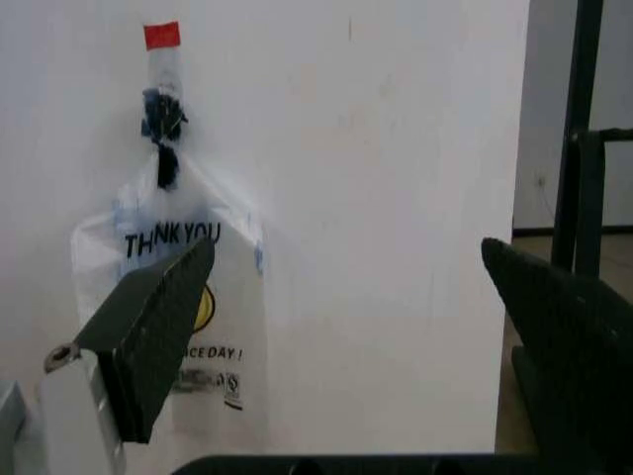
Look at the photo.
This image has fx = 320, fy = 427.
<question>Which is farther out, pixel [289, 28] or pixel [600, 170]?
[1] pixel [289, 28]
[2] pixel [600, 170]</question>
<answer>[2]</answer>
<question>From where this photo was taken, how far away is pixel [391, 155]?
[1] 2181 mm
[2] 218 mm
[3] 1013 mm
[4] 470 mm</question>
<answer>[4]</answer>
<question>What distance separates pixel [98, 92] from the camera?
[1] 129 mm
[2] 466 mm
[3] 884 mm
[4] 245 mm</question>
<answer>[2]</answer>
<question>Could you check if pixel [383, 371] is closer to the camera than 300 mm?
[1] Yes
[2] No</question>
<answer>[2]</answer>
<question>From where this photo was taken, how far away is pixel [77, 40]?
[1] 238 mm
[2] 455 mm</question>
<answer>[2]</answer>
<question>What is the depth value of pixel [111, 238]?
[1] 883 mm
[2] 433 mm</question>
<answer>[2]</answer>
